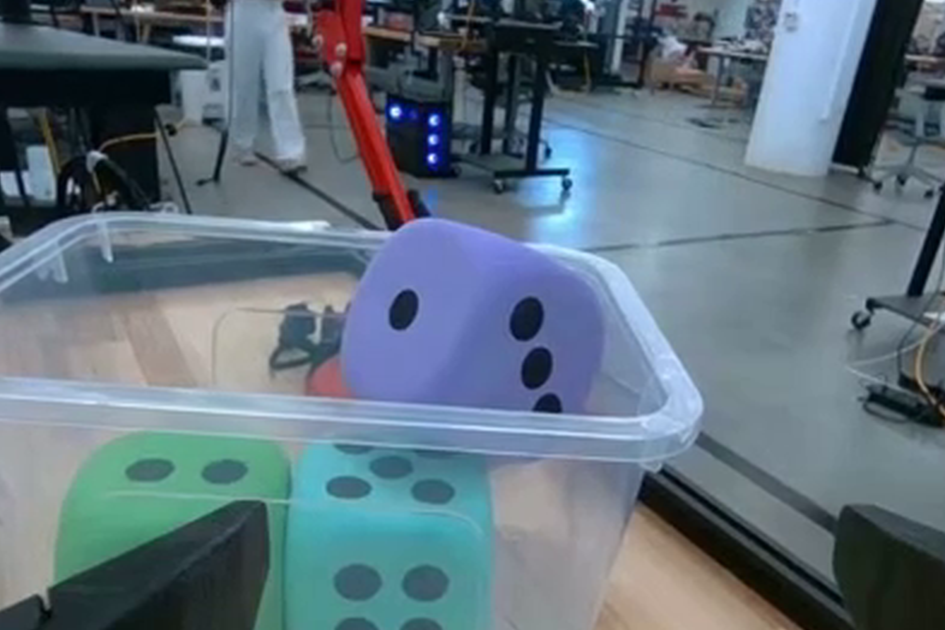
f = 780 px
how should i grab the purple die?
grip opposite sides, lift straight up clear of the rim

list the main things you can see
dice, clear plastic bin, gripper fingers, red robot arm, carts, person's legs

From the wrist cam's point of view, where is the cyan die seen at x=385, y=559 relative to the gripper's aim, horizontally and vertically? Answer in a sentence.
Shift it 4.2cm to the left and 8.2cm down.

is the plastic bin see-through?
Yes, the bin is clear plastic.

